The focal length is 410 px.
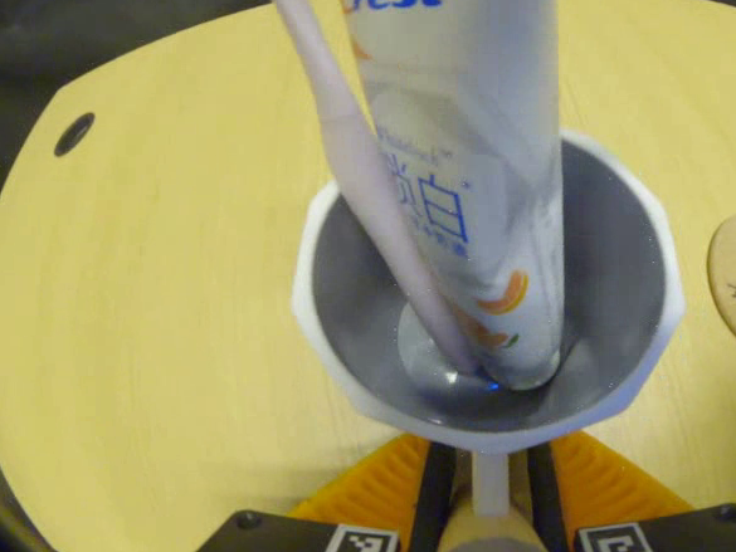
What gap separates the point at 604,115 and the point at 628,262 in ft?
0.601

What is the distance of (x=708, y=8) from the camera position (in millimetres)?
233

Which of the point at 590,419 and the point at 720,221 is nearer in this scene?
the point at 590,419

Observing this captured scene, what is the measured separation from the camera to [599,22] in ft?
0.781

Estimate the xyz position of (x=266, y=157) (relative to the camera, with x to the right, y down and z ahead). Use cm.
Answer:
(-6.8, -8.2, 24.1)

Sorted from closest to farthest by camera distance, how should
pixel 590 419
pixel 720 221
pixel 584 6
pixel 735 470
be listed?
1. pixel 590 419
2. pixel 735 470
3. pixel 720 221
4. pixel 584 6

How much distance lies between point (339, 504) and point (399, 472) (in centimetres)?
2.3

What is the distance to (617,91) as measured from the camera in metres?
0.207

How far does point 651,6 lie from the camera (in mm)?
242

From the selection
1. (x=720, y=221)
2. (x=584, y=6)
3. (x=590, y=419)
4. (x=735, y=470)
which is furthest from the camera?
(x=584, y=6)

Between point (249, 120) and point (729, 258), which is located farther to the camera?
point (249, 120)

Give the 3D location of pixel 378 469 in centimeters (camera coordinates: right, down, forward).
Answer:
(-0.1, 6.4, 10.6)

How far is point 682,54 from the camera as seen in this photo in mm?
212

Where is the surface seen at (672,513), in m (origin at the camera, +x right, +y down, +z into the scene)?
(0.064, 0.067, 0.058)

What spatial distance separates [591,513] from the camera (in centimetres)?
6.8

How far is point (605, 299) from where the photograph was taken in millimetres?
97

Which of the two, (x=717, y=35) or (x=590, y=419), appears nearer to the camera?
(x=590, y=419)

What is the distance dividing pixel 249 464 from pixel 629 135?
300mm

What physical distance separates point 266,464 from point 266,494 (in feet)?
0.060

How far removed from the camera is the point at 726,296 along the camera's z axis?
5.75 inches

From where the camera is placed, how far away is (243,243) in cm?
22.1

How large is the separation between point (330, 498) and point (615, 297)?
0.322 feet

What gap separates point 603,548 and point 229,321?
0.195m
